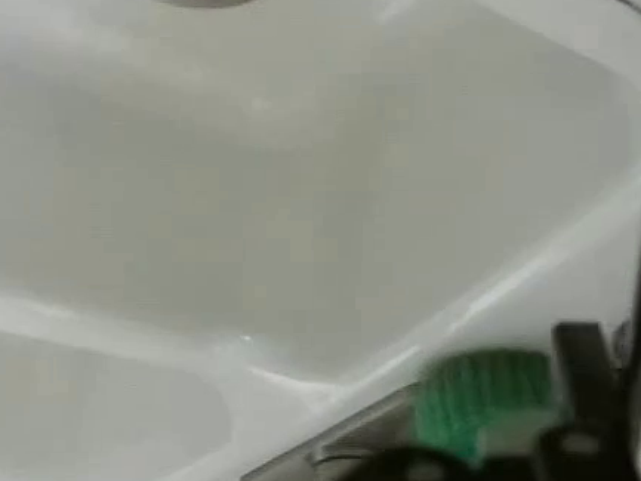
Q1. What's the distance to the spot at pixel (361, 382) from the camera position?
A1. Its depth is about 62.1 centimetres.

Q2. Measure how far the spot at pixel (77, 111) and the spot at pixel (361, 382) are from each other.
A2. My estimate is 24.0 centimetres.

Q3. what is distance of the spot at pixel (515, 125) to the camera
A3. That's 52.6 centimetres.

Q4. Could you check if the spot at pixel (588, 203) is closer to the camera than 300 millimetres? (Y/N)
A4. N

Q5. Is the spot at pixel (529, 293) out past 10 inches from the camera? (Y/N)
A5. Y

